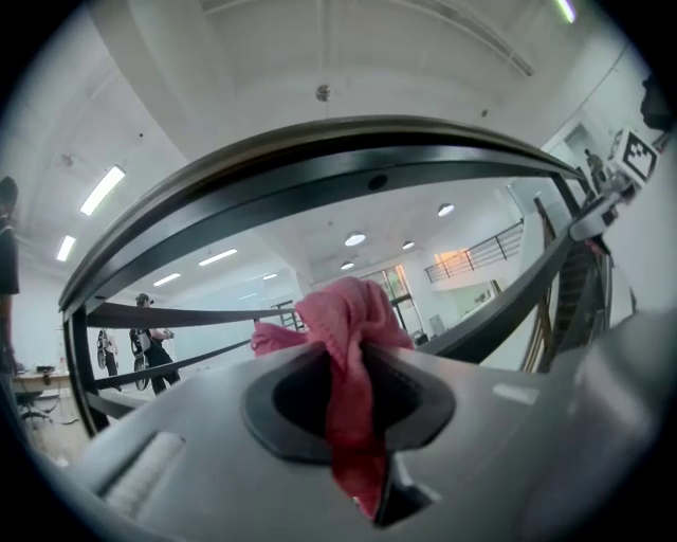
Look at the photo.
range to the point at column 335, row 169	119 millimeters
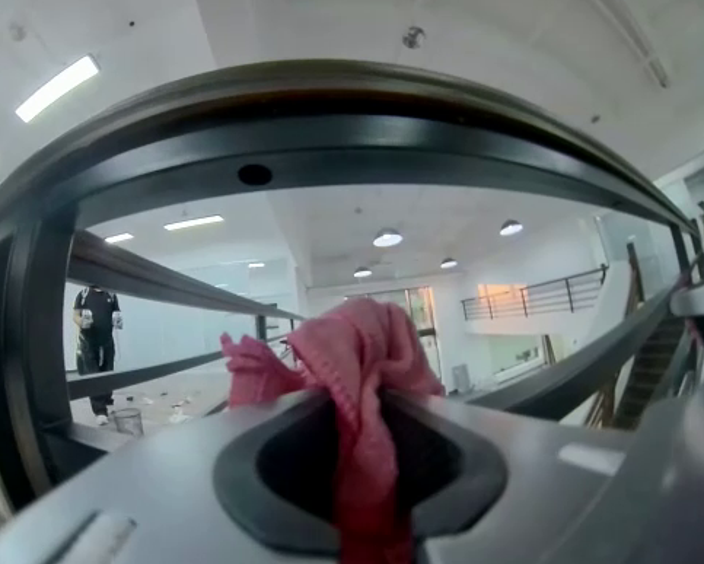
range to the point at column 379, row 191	3590 millimeters
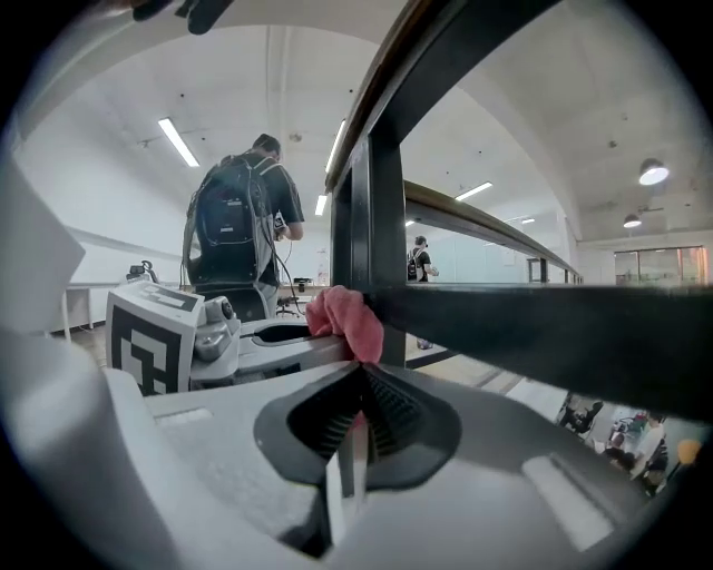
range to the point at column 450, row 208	364 millimeters
